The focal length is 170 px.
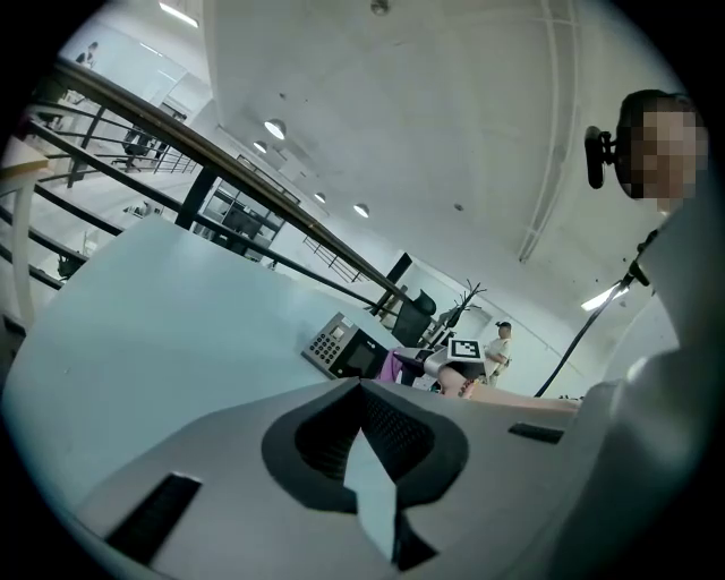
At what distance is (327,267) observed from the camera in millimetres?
5964

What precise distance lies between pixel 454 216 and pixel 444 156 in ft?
4.97

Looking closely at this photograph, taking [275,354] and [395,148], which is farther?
[395,148]

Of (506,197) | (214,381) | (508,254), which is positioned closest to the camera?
(214,381)

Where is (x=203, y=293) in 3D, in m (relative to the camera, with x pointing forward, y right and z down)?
(0.267, -0.313, 0.011)

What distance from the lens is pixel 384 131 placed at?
2.53 metres

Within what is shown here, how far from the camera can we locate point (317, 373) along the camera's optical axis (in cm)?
32.1

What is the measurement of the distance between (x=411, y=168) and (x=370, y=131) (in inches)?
43.11

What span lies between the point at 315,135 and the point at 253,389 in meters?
5.11

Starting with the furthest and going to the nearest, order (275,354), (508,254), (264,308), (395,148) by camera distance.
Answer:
(508,254) → (395,148) → (264,308) → (275,354)

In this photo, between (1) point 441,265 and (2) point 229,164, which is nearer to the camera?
(2) point 229,164

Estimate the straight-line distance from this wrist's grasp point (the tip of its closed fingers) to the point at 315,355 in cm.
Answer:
25.0

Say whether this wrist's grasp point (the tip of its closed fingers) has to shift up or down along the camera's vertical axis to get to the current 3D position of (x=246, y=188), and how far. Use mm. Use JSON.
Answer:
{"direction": "up", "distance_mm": 412}

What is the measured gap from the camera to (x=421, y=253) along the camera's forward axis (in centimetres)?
436.0

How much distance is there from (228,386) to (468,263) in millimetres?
4489

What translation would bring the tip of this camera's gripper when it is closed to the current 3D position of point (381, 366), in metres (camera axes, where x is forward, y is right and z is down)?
(0.262, 0.036, 0.126)

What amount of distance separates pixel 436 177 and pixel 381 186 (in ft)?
5.16

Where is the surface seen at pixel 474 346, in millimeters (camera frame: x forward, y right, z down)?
(278, 209, 108)

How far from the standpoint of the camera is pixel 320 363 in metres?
0.32

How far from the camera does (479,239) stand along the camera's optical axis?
356.4 cm

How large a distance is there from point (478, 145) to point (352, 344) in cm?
323.9

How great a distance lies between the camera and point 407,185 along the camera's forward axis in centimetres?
353.4

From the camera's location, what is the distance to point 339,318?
0.40 meters

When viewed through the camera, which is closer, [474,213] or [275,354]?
[275,354]

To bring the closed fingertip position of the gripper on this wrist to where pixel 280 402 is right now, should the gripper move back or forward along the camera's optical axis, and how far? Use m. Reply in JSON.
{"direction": "back", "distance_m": 0.040}

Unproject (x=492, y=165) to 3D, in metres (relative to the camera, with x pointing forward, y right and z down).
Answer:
(1.973, 2.055, -1.939)

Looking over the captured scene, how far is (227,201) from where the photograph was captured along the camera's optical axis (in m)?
4.68
